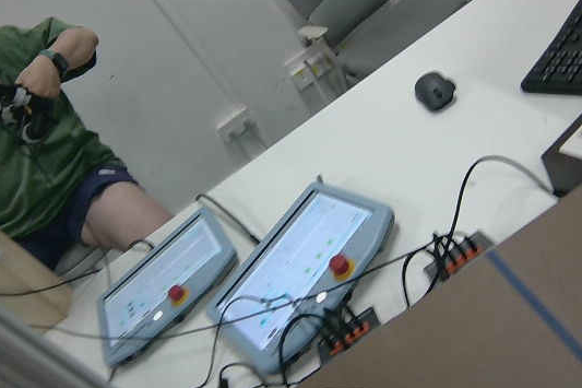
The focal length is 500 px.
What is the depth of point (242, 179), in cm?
114.8
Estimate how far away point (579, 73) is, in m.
0.782
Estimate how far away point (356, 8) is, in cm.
217.1
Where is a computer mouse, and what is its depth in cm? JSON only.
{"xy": [435, 89], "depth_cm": 94.5}
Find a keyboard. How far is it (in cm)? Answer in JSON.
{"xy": [578, 63], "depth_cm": 80.0}
